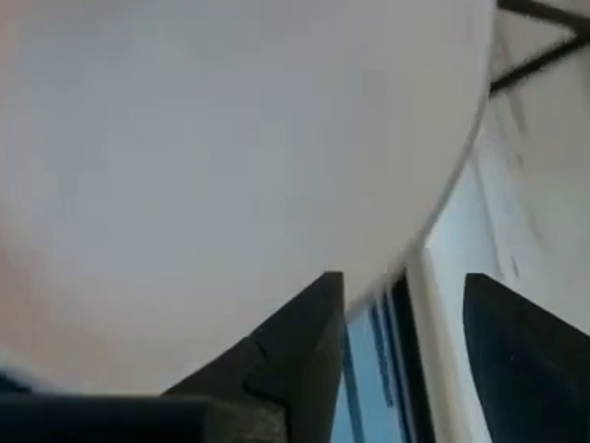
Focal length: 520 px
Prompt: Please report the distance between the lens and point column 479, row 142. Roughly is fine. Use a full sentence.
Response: In camera coordinates, point column 479, row 142 has a depth of 35 centimetres.

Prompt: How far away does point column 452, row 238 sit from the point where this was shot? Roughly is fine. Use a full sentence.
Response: Along the camera's viewing axis, point column 452, row 238 is 38 centimetres out.

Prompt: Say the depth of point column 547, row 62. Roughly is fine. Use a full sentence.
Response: The depth of point column 547, row 62 is 30 centimetres.

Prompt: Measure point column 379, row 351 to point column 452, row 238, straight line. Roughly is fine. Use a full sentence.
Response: The 3D distance between point column 379, row 351 and point column 452, row 238 comes to 12 centimetres.

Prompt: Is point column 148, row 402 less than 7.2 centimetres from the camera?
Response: yes

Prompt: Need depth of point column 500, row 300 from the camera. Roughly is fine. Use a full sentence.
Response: From the viewpoint of this photo, point column 500, row 300 is 9 centimetres away.

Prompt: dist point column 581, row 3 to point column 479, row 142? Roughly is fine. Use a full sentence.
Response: The vector from point column 581, row 3 to point column 479, row 142 has a length of 11 centimetres.

